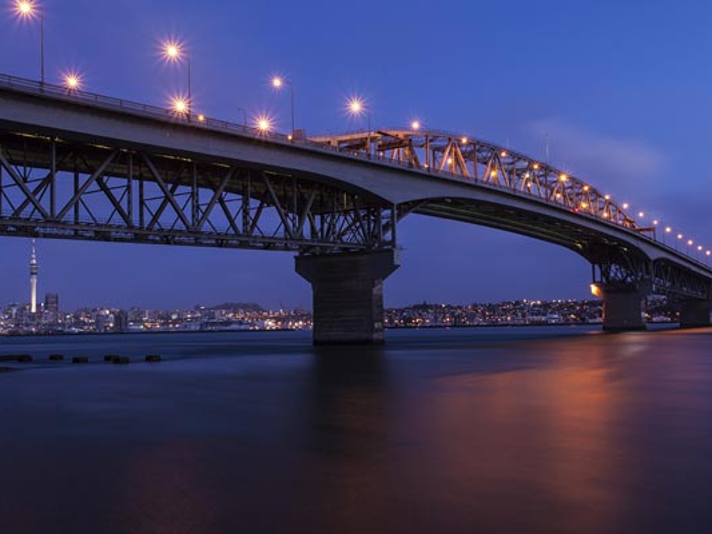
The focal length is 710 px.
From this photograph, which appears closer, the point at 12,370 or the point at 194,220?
the point at 12,370

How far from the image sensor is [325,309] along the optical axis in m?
62.3

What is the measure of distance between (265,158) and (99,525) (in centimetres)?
4479

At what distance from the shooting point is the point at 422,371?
34.2 meters

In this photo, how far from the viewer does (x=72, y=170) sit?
48.4 metres

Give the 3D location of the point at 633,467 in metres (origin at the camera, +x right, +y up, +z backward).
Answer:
(4.42, -3.20, -11.23)

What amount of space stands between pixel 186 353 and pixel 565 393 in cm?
4966

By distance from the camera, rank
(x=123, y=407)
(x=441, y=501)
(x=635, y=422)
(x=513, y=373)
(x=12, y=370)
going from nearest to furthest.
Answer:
(x=441, y=501), (x=635, y=422), (x=123, y=407), (x=513, y=373), (x=12, y=370)

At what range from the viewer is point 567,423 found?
16.2 meters

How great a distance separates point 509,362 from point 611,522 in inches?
1325

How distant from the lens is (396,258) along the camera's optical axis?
60.6 m

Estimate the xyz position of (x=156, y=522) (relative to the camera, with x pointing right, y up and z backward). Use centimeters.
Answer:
(-236, -303, -847)

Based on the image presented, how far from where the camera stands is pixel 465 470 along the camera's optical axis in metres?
11.2

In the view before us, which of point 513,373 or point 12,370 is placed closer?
point 513,373

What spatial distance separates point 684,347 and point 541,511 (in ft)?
180

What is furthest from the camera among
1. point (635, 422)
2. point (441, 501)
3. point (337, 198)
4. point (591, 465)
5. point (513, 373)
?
point (337, 198)

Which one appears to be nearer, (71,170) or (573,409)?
(573,409)

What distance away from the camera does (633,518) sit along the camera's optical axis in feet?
27.5

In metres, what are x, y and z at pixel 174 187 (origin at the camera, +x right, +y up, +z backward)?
(-13.02, 5.70, -51.15)

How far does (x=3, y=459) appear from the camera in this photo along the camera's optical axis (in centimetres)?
1268

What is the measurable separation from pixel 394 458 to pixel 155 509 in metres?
4.52

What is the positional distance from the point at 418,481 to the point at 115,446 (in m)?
6.62

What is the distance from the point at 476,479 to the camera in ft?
34.5
